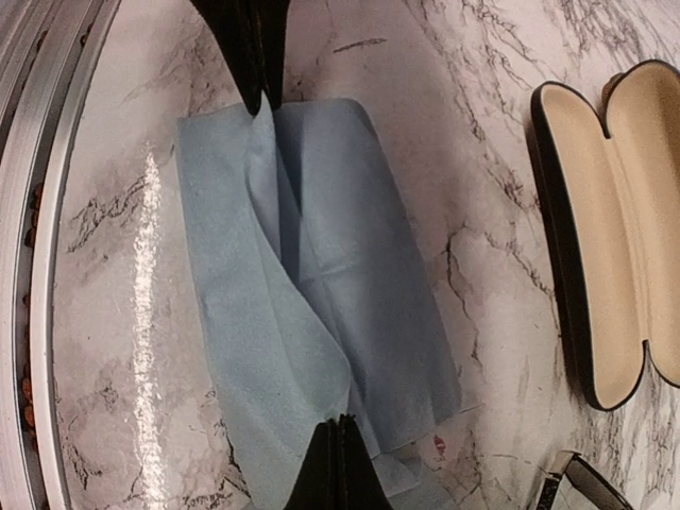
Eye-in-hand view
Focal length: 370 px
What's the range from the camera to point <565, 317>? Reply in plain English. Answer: The estimated depth of point <565, 317> from the camera is 14.7 centimeters.
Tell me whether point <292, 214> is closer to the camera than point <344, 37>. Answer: Yep.
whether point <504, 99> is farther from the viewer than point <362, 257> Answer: Yep.
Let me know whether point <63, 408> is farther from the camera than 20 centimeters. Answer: Nope.
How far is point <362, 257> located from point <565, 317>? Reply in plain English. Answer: The segment joining point <362, 257> and point <565, 317> has a length of 10.5 centimeters.
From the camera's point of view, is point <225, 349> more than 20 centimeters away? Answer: Nope.
